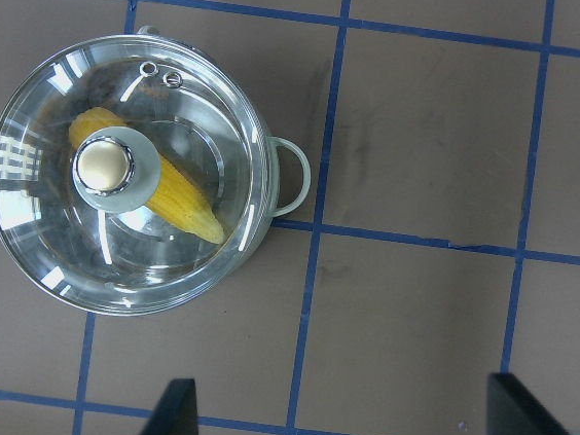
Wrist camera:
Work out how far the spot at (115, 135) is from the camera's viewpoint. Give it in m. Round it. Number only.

0.37

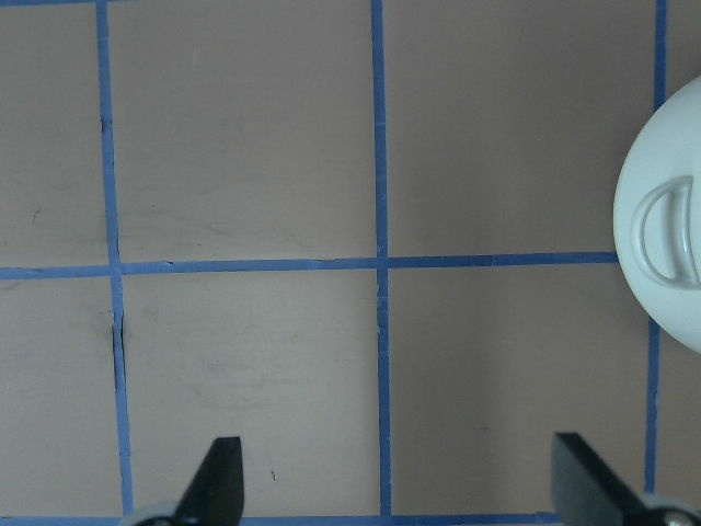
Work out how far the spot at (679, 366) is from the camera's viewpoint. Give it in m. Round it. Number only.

0.45

